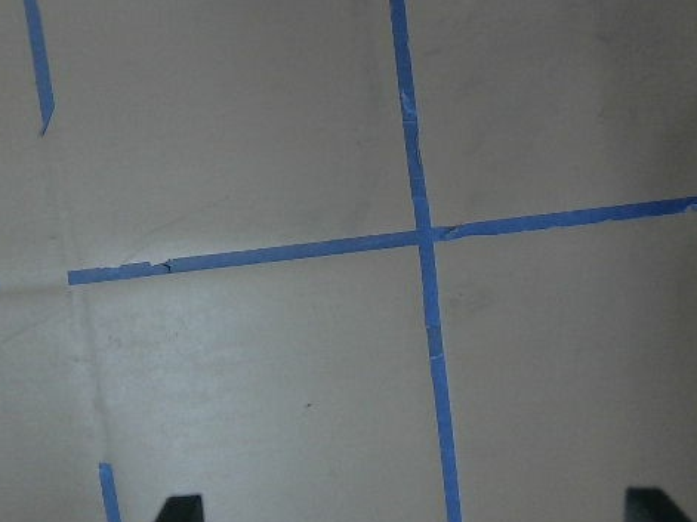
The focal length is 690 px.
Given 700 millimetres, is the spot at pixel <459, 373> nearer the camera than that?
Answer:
Yes
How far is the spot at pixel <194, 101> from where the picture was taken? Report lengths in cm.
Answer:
46.8 centimetres
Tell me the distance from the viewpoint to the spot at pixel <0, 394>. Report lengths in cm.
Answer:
50.1 centimetres
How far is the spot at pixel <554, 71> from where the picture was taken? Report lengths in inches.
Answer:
17.8 inches
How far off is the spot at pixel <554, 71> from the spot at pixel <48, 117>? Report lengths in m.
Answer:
0.343 metres
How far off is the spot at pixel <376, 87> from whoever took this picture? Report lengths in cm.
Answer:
46.0 centimetres
